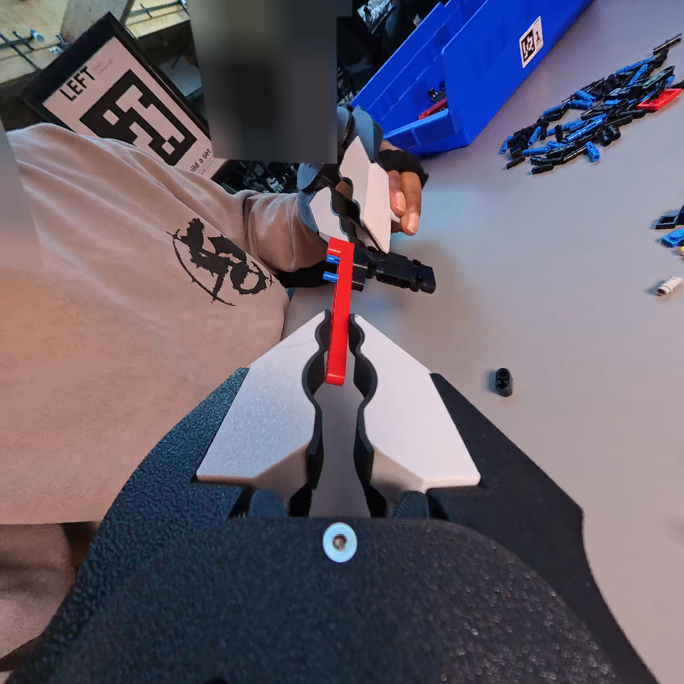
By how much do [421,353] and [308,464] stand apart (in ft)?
0.559

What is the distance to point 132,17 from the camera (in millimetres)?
4021

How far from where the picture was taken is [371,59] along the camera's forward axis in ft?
7.675

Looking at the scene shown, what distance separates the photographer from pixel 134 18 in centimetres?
405.1

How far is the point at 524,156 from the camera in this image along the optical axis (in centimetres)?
27.9

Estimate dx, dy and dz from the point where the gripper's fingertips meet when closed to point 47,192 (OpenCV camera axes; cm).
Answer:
(-28.3, -12.9, 12.3)

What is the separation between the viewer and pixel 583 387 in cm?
14.8

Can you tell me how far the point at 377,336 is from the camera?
0.371ft

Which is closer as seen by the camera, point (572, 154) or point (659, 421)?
point (659, 421)

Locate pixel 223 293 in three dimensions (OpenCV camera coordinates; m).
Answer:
(-0.145, -0.059, 0.350)

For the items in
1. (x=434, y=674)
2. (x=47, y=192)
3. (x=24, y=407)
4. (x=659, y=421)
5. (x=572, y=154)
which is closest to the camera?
(x=434, y=674)

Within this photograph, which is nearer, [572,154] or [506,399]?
[506,399]

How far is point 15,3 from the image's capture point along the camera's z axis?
11.806 ft

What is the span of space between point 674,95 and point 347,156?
0.792ft

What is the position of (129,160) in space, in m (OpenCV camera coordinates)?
(-0.243, -0.208, 0.328)

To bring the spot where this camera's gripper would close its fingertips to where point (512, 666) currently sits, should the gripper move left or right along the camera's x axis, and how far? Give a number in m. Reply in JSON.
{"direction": "right", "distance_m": 0.022}

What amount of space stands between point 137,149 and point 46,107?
1.204ft

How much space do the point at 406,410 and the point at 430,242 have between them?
260mm

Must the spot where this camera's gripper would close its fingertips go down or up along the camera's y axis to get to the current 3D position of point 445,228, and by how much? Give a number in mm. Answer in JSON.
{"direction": "up", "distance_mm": 102}

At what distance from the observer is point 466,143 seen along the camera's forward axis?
0.357 metres

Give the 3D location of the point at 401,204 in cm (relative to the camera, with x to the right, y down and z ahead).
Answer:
(4.4, -10.3, 21.4)

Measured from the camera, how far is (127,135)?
60.0 centimetres

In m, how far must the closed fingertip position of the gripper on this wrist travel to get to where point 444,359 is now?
0.097

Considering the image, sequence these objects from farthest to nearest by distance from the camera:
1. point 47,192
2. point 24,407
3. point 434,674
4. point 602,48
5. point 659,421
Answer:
point 602,48 > point 47,192 > point 24,407 > point 659,421 > point 434,674

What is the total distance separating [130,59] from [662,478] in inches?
37.67

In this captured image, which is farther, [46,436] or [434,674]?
[46,436]

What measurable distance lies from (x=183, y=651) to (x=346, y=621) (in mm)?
22
